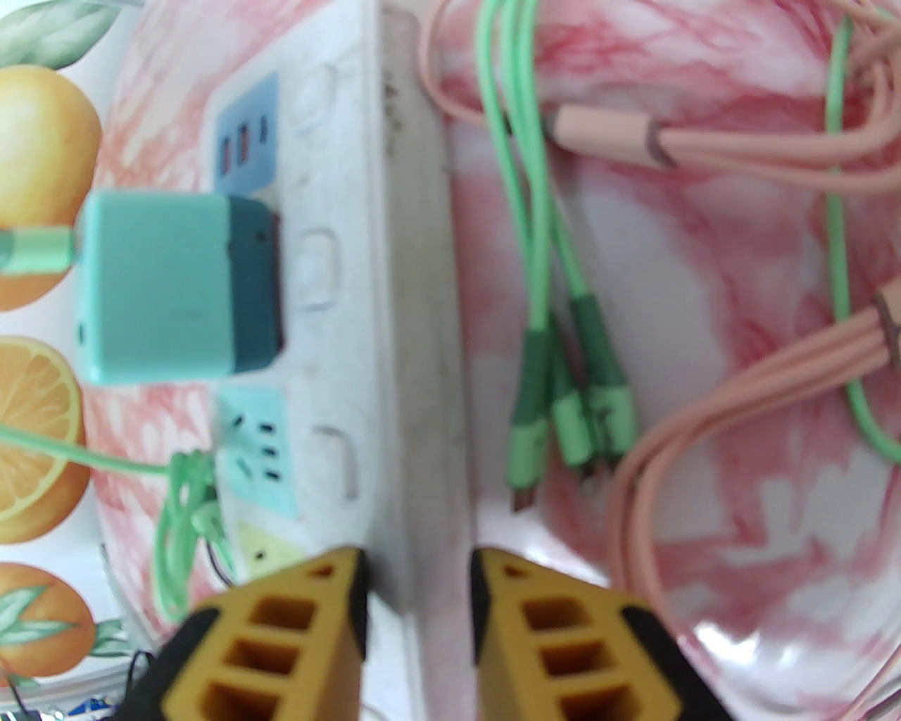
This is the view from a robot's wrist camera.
Does the white power strip appear on the right-hand side relative to the gripper?
=> Nope
how far is the white power strip off the gripper line vertically in the hand cam
(in inches)
=> Moving 0.9 inches up aligns it.
depth from camera for the white power strip
(in inches)
=> Its depth is about 3.7 inches.
